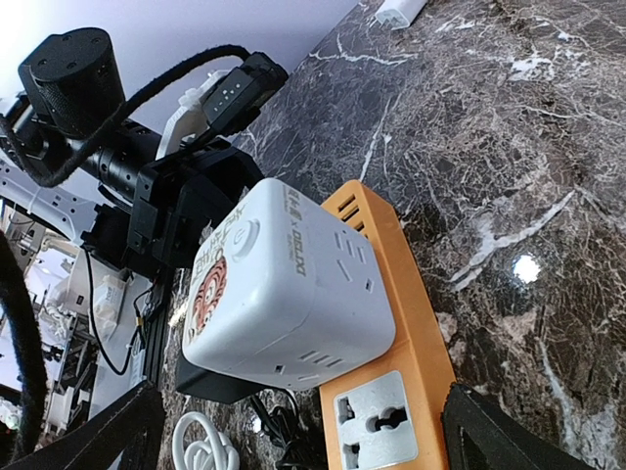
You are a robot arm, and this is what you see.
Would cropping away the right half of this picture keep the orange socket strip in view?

no

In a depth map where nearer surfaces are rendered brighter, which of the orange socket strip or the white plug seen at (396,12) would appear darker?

the white plug

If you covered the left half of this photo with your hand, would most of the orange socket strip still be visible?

yes

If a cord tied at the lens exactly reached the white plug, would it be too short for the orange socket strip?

no

